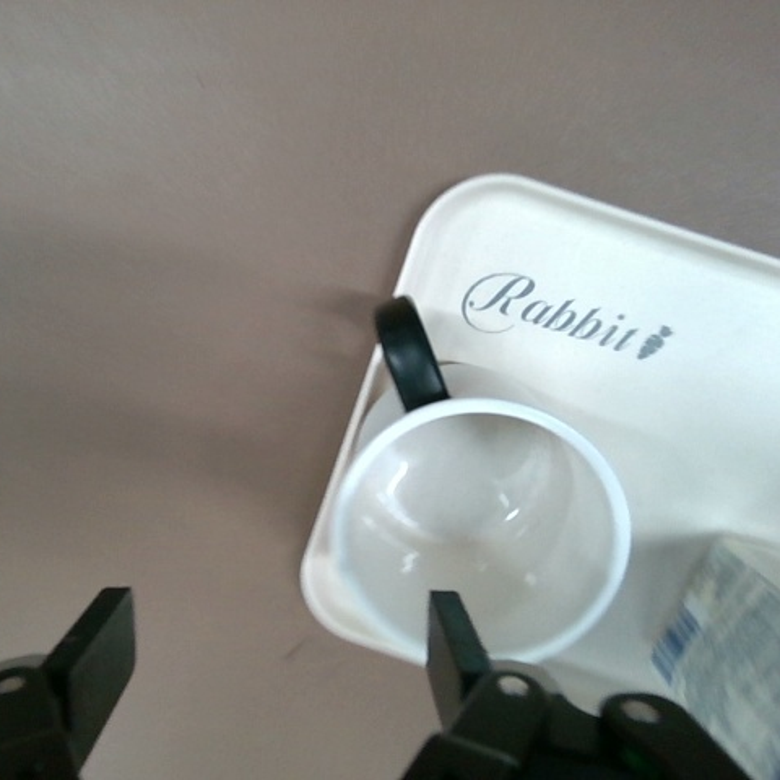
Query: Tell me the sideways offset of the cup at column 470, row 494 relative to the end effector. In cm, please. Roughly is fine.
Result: 8 centimeters right.
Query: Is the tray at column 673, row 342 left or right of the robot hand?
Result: Right.
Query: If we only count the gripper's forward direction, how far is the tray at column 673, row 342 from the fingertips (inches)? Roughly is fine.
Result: 4 inches.
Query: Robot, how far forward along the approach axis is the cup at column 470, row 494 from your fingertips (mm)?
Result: 119 millimeters.
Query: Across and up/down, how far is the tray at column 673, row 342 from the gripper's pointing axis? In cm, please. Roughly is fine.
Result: 16 centimeters right, 8 centimeters up.
